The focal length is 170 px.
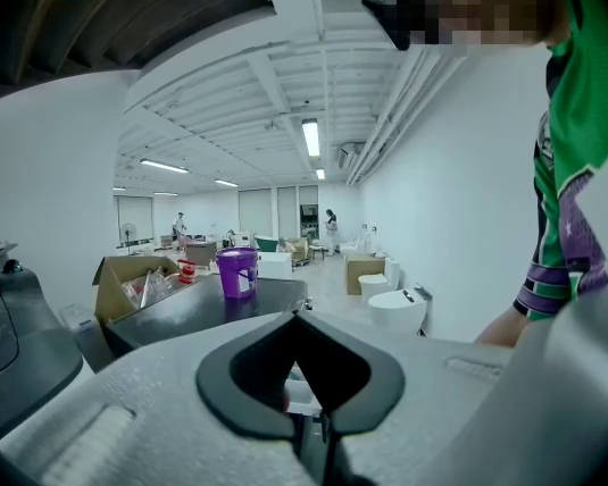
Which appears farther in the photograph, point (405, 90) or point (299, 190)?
point (299, 190)

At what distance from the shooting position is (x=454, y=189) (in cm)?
130.9

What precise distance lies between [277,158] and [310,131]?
2.168 meters

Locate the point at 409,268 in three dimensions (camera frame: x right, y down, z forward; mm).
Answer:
(1552, 394, 2326)

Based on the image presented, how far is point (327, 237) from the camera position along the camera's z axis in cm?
478.8

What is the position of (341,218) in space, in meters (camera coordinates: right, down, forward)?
(1.036, -0.667, 4.651)

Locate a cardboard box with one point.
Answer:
[124,278]

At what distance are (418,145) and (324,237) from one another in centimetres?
332.7

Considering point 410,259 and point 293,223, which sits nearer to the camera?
point 410,259

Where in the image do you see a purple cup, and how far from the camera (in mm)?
(238, 274), 601 mm

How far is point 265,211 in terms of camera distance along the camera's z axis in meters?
4.752

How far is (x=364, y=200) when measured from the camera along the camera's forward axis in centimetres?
426.0

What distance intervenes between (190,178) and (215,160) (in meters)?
1.281

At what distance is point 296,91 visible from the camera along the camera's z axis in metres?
1.575

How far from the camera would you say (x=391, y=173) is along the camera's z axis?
2.778 metres

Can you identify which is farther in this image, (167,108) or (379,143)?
(379,143)

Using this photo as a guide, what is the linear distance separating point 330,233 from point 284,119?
3.279m

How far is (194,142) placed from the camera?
2.462 meters

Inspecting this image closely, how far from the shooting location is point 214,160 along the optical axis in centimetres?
349.8
